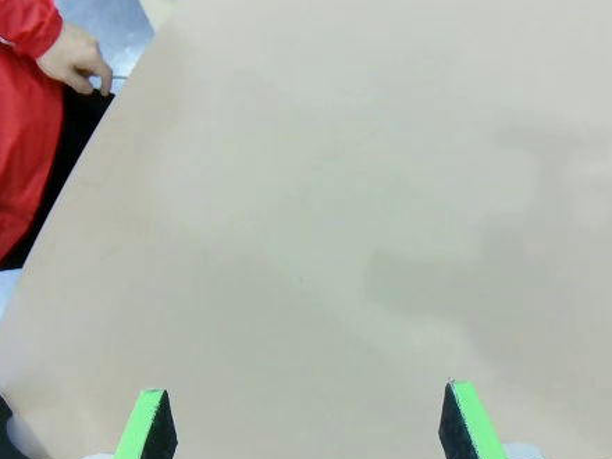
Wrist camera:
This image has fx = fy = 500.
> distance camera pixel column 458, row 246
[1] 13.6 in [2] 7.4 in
1
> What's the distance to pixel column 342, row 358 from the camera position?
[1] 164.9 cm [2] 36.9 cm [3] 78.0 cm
2
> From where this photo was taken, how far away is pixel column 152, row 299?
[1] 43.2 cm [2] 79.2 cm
1
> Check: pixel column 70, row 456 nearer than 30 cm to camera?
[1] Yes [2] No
2
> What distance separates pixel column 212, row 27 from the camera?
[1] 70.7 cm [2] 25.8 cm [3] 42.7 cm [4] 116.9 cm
3
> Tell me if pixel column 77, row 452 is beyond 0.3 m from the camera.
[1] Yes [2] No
1
